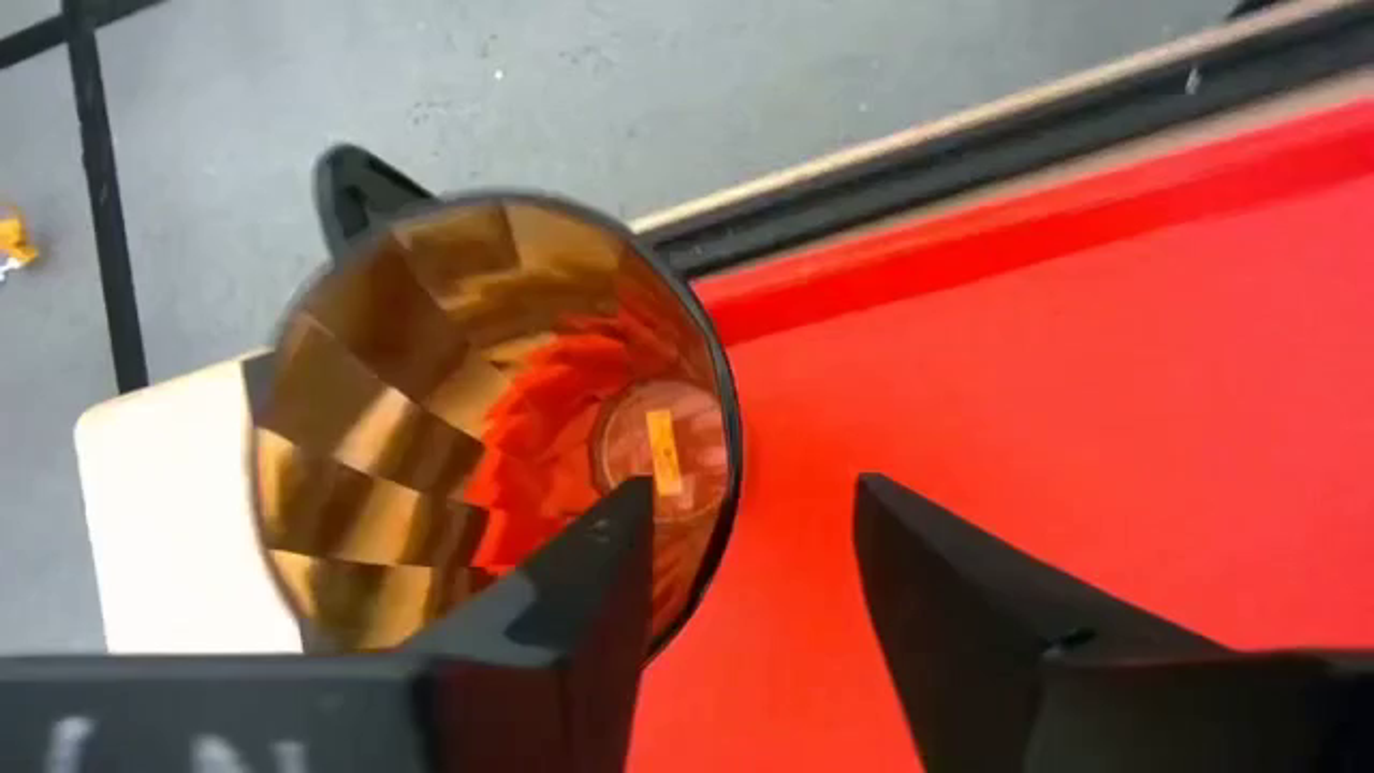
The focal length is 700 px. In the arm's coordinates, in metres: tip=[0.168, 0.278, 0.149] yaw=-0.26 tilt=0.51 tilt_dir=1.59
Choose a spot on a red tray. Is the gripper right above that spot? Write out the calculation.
Red tray: at (1080, 353)
Going straight down, the gripper lands at: (784, 500)
Gap right in the picture ≈ 0.105 m
Gap up in the picture ≈ 0.051 m
Picture right, in the arm's axes = (cos(yaw), sin(yaw)) = (cos(-0.26), sin(-0.26)) = (0.966, -0.257)
Picture up, in the arm's axes = (-sin(yaw), cos(yaw)) = (0.257, 0.966)
Move = gap right × picture right + gap up × picture up = 0.105 × (0.966, -0.257) + 0.051 × (0.257, 0.966) = (0.115, 0.022) m
Goal = tip + move = (0.168, 0.278) + (0.115, 0.022) = (0.283, 0.300) m
Length of the move = √(0.115² + 0.022²) = 0.117 m
Lined up (within 0.02 m)? 0.117 ≥ 0.02, so no
